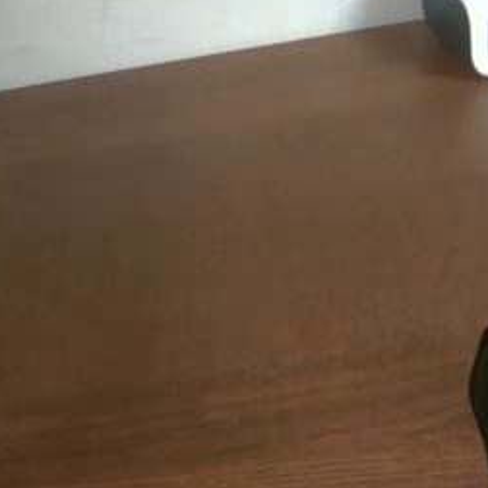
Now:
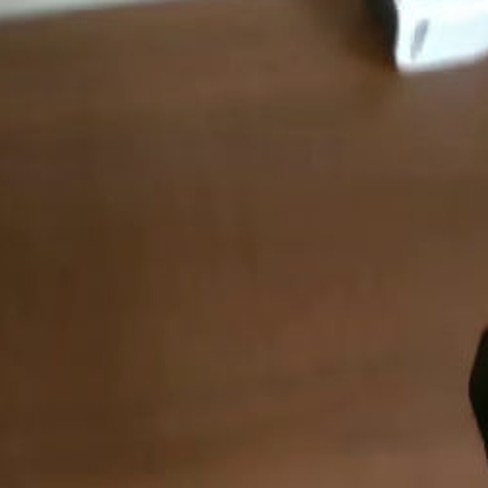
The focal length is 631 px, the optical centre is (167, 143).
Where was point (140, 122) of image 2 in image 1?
[195, 138]
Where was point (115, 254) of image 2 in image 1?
[159, 242]
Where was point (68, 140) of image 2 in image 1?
[118, 156]
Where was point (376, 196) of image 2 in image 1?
[468, 177]
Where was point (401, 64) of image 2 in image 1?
[480, 67]
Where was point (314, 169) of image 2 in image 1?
[390, 160]
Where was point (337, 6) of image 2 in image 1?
[404, 42]
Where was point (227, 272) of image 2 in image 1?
[290, 251]
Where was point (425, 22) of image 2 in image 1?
out of view
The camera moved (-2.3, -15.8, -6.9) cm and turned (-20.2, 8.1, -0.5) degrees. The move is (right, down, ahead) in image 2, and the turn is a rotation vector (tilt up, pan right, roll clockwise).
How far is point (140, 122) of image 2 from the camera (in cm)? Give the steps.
Match in image 1: (195, 138)
Lens distortion: small
With the camera's turn undone = (195, 138) rotated by (20.2, -8.1, 0.5) degrees = (105, -96)
Shift in y = -96 - 122 = -218 px
Pixels from centre = -96 - 143 = -239 px
Depth = (focal length * move down - pixels from centre * move ahead) / shift = (631 * (-15.8) - (-239) * (-6.9)) / (-218) = (-9969.8 - 1649.1) / (-218) = -11618.9 / (-218) = 53.3 cm
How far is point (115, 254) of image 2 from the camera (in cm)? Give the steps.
Match in image 1: (159, 242)
Lens distortion: small
With the camera's turn undone = (159, 242) rotated by (20.2, -8.1, 0.5) degrees = (68, 16)
Shift in y = 16 - 254 = -238 px
Pixels from centre = 16 - 143 = -127 px
Depth = (focal length * move down - pixels from centre * move ahead) / shift = (631 * (-15.8) - (-127) * (-6.9)) / (-238) = (-9969.8 - 876.3) / (-238) = -10846.1 / (-238) = 45.6 cm
